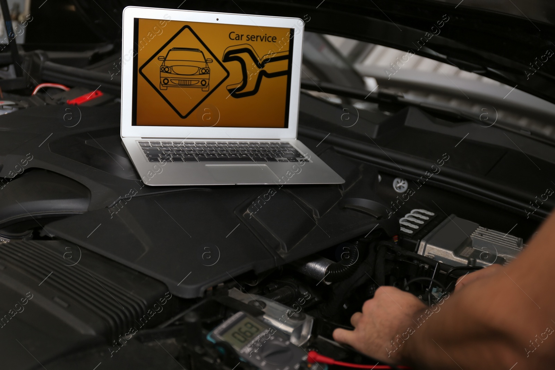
<question>Need to know how long the laptop keyboard is before moving on.</question>
<answer>26.1 cm</answer>
<question>Need to know how long the laptop key at (225, 160) is before moving on.</question>
<answer>8.7 cm</answer>
<question>Need to know how long the engine component at (469, 244) is before moving on.</question>
<answer>15.2 cm</answer>
<question>Please check if the laptop at (214, 100)'s width goes beyond 25 cm. Yes or no?</question>
<answer>Yes</answer>
